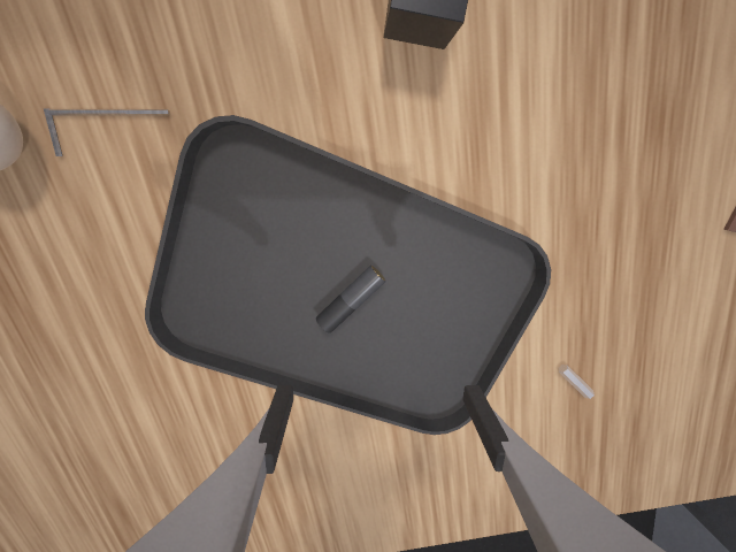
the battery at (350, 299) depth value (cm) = 20
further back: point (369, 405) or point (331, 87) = point (369, 405)
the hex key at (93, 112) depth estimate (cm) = 18
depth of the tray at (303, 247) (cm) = 21
